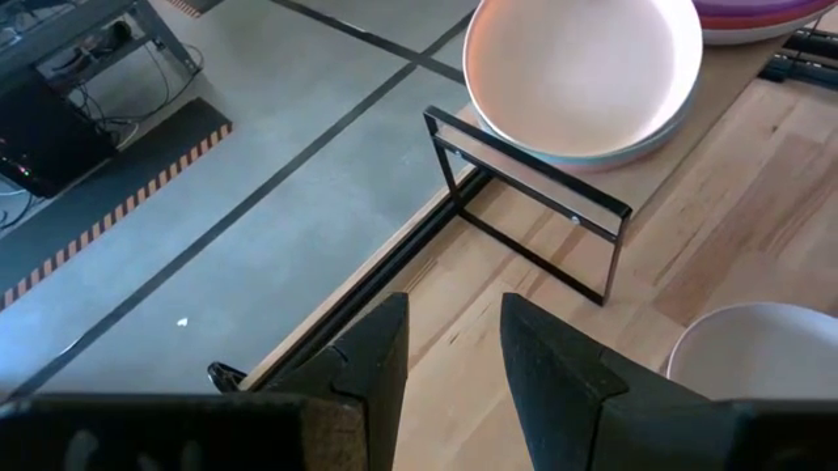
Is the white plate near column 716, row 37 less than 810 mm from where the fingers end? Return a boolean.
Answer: true
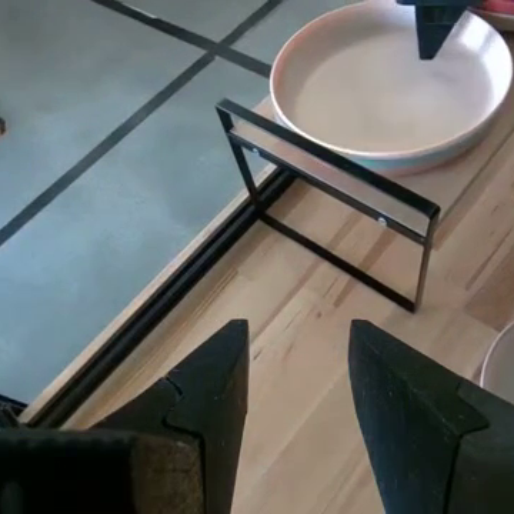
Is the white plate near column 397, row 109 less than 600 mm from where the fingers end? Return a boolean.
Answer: true
